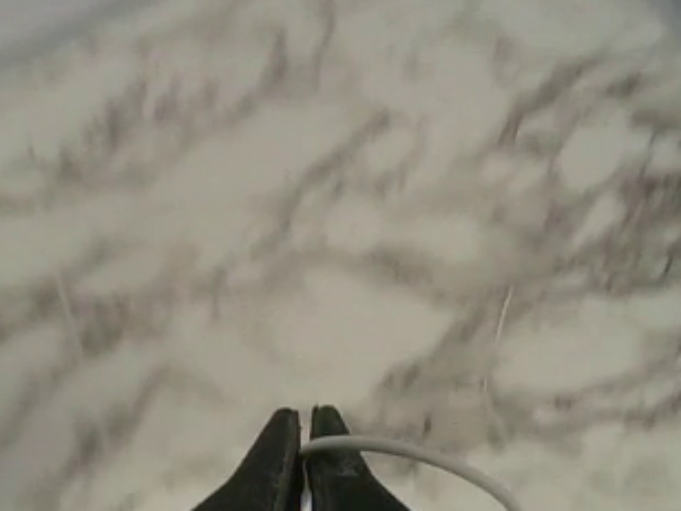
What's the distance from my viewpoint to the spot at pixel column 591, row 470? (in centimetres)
45.1 centimetres
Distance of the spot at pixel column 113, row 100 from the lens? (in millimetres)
616 millimetres
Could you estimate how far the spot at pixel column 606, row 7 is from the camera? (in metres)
0.565 metres
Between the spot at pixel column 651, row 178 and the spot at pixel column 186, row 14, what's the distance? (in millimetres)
341 millimetres
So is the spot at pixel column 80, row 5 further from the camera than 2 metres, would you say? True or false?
false
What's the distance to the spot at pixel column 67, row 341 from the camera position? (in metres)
0.546 metres
